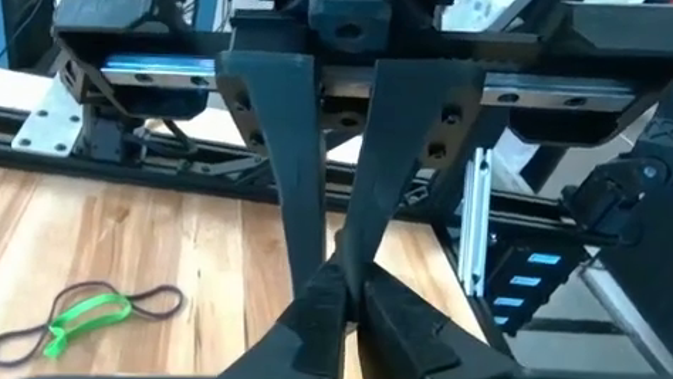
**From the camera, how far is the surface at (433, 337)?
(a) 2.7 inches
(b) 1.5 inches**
a

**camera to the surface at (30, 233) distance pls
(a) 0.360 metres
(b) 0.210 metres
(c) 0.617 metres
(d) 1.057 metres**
a

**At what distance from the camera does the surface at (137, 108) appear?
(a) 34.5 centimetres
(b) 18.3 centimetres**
b

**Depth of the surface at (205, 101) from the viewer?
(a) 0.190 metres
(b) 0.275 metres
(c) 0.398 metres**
a

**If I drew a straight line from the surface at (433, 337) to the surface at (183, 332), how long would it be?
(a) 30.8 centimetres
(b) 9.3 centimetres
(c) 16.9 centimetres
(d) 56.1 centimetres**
a

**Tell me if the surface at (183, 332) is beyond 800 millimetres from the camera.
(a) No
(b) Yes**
a

